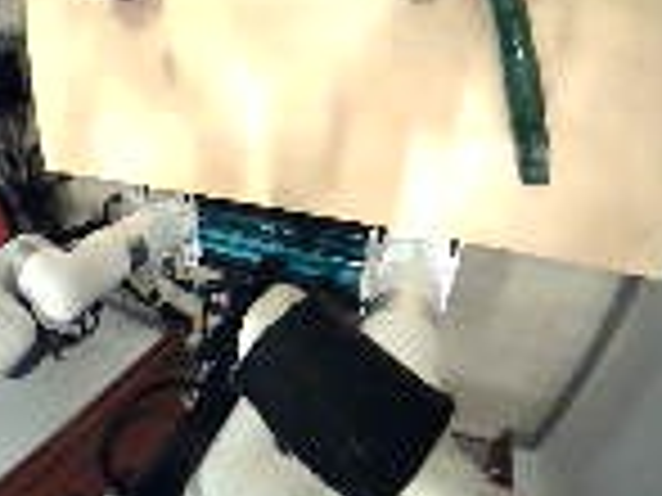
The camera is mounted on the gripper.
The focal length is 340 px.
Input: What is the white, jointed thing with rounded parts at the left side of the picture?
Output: It looks like part of a white robot arm.
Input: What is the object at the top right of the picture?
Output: It is a long, thin, dark green object that looks like a strip or stick.
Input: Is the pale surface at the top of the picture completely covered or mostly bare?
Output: Mostly bare
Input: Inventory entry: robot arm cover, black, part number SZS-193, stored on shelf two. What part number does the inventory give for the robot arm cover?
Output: The inventory gives the part number as SZS-193.
Input: depth of the point seen at (294,65)
Answer in a sentence.
Output: The camera is 400 mm from the point seen at (294,65).
